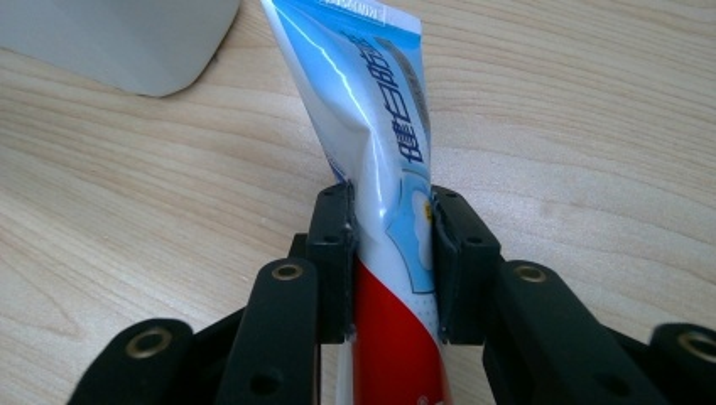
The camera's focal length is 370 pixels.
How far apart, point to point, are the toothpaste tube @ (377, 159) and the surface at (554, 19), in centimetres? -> 13.4
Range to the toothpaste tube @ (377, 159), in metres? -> 0.080
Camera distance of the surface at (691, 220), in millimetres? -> 134
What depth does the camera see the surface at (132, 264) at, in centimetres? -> 13.5
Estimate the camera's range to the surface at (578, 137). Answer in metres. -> 0.144
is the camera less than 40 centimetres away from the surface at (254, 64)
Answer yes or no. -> Yes
